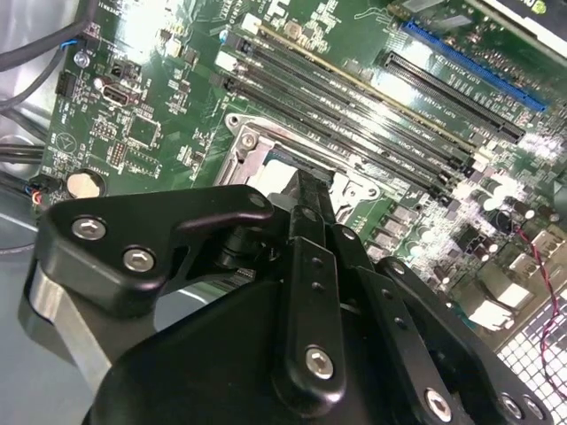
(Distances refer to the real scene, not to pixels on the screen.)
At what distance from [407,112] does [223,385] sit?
0.184 metres

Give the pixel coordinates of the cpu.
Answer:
(281, 173)

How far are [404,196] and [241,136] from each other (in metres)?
0.108

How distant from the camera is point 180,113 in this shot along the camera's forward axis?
0.668ft

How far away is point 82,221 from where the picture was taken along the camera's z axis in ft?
0.236

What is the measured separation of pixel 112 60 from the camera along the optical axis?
19.3cm

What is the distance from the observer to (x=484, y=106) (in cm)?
18.9

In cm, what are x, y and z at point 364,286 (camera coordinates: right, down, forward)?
(2.2, 2.1, 9.5)

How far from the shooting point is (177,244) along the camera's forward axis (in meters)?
0.086

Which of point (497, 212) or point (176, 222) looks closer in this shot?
point (176, 222)

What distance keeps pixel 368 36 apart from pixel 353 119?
0.144 ft

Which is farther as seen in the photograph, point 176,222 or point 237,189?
point 237,189

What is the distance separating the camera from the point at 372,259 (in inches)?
9.31

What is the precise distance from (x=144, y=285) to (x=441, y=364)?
0.082m

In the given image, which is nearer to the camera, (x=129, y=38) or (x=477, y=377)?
(x=477, y=377)

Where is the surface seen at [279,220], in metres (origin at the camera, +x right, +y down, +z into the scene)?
(-0.001, 0.003, 0.119)

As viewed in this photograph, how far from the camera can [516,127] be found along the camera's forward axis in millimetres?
194

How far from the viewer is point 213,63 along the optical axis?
19.2 centimetres
